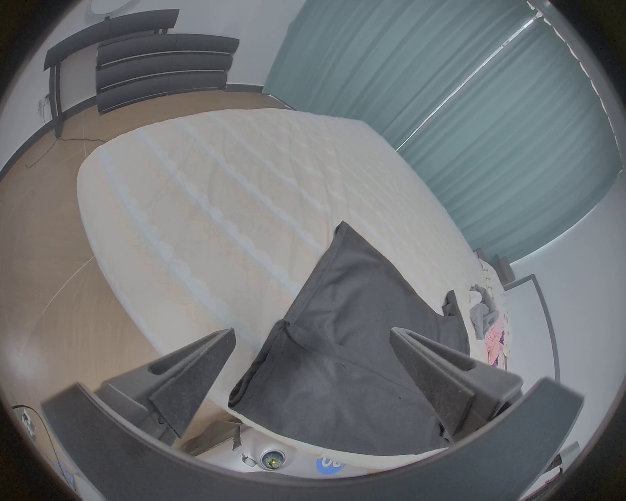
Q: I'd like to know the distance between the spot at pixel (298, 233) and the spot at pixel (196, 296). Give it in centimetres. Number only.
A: 16
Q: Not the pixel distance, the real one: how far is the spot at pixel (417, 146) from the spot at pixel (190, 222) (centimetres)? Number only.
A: 167
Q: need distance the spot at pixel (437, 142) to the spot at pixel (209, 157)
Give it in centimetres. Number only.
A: 163
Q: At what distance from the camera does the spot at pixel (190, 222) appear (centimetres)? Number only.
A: 18
